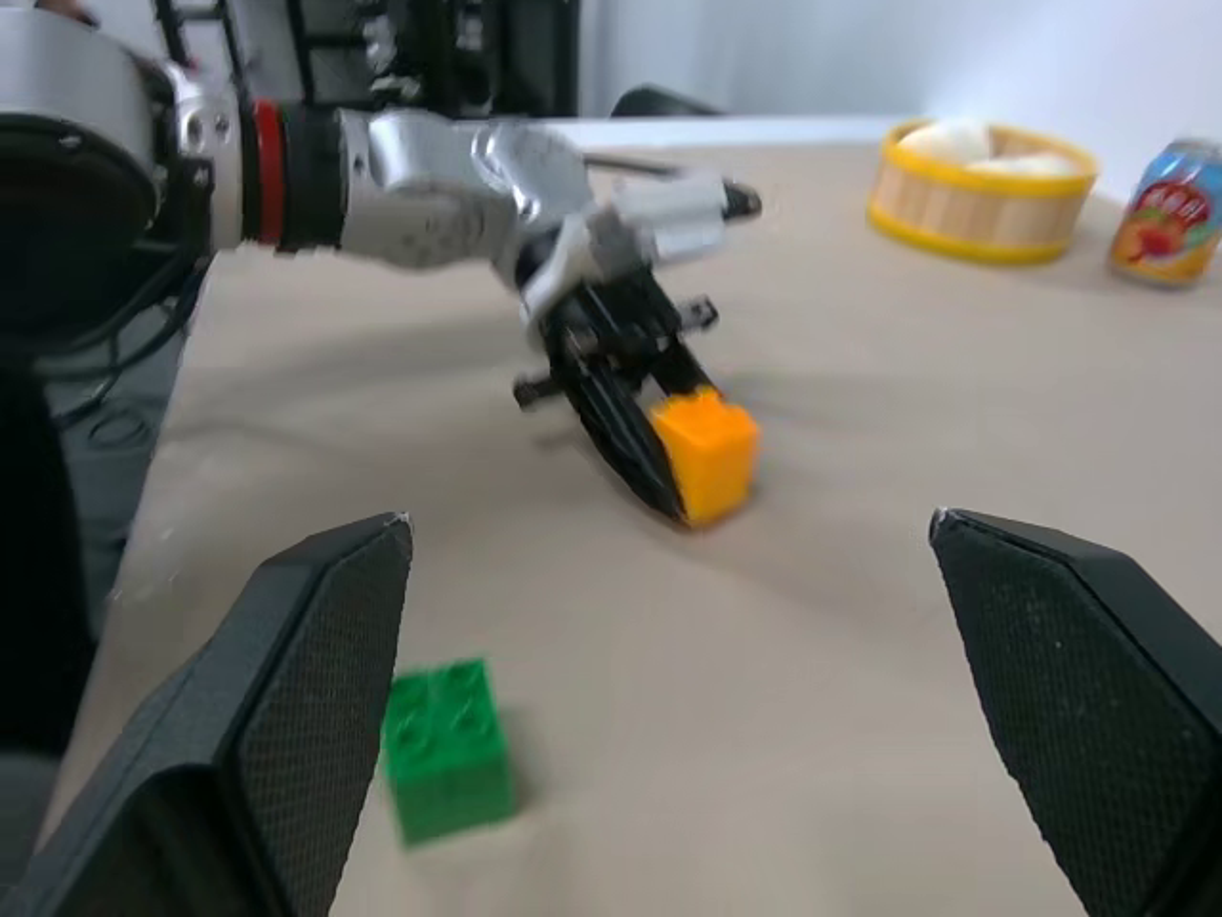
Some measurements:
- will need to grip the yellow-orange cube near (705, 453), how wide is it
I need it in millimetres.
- 35 mm
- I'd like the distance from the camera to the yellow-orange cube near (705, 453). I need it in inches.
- 11.2 in
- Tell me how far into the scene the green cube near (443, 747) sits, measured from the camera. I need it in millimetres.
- 187 mm
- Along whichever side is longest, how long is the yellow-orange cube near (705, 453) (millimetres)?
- 51 mm
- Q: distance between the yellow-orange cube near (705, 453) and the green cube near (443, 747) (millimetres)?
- 144 mm
